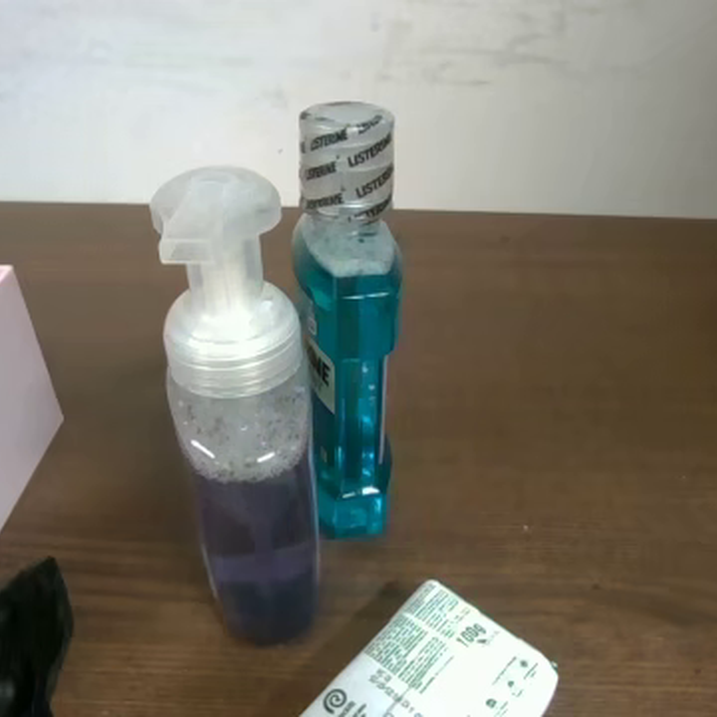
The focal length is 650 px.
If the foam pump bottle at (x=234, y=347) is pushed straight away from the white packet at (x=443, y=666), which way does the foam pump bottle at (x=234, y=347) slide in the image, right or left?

Left

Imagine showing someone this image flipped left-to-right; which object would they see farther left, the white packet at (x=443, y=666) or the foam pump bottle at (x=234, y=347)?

The white packet

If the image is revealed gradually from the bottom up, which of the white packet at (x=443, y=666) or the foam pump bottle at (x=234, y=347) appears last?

The foam pump bottle

